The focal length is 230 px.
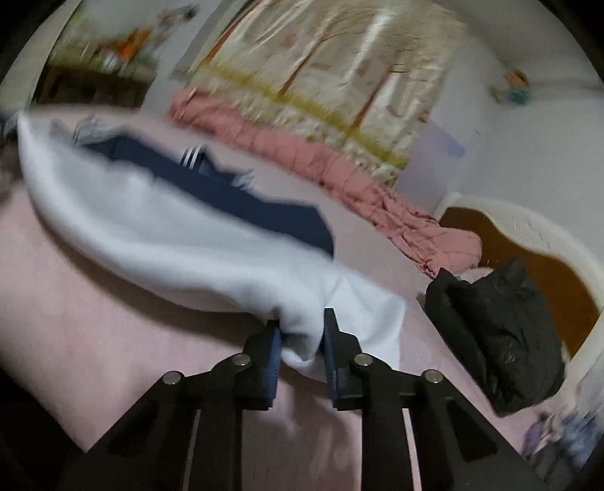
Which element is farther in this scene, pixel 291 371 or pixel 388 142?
pixel 388 142

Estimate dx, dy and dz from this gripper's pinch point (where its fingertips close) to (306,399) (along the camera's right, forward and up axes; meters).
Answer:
(0.003, 0.014, -0.069)

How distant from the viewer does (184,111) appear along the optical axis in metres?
0.88

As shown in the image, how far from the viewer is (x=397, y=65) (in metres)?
1.06

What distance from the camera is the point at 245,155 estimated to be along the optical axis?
938 millimetres

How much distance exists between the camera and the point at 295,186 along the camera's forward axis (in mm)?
814

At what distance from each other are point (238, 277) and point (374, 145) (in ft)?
4.79

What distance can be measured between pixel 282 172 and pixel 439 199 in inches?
48.03

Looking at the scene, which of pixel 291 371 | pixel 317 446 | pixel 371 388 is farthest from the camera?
pixel 291 371

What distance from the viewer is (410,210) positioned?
0.96m

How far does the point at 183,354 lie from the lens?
12.3cm

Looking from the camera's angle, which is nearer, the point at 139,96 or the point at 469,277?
the point at 469,277

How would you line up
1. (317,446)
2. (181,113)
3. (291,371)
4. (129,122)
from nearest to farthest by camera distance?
(317,446) < (291,371) < (129,122) < (181,113)

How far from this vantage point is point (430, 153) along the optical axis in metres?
1.34

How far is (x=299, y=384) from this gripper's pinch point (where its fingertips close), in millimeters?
66

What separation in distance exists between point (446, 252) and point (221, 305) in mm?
804

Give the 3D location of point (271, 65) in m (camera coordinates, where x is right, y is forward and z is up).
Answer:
(-0.185, 1.108, 1.192)

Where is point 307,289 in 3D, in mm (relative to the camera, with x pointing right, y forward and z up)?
(3, 114, -18)

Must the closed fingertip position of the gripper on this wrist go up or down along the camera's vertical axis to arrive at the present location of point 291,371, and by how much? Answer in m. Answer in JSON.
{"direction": "down", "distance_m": 0.054}

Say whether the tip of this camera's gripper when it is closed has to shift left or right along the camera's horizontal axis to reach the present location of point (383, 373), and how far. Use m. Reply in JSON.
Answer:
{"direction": "right", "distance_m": 0.027}

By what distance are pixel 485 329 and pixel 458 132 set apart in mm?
1686

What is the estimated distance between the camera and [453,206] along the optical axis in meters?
1.34

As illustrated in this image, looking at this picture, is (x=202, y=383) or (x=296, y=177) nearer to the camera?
(x=202, y=383)

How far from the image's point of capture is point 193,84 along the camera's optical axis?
103.8cm

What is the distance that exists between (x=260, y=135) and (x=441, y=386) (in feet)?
3.90

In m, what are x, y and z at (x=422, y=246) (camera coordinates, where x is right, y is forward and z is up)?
(0.448, 0.770, 0.026)

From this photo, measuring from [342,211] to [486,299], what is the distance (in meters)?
0.64
